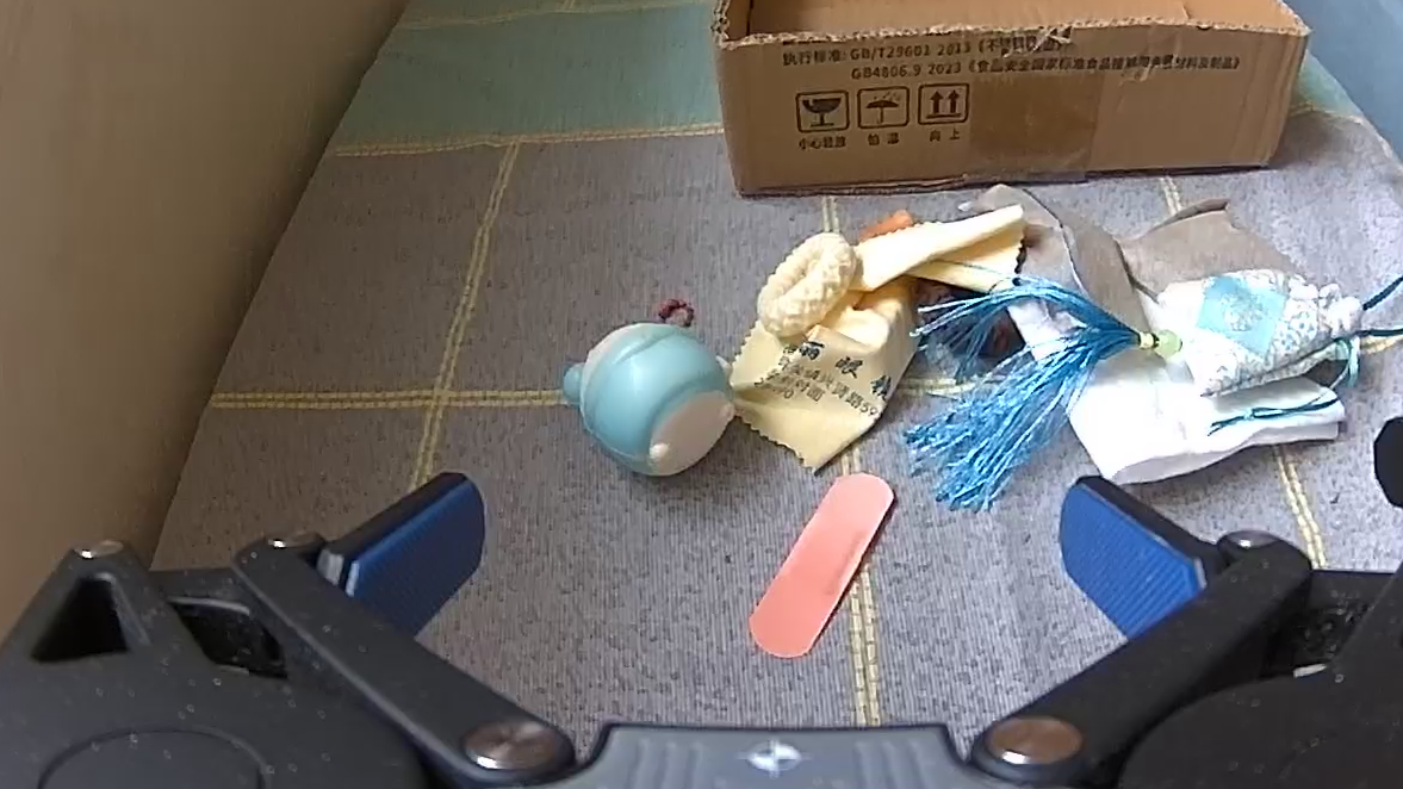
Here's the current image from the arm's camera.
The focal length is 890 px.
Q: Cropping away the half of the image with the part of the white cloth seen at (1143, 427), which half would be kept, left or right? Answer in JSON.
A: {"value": "left"}
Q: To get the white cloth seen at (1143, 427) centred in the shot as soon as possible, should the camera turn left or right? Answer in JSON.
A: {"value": "right"}
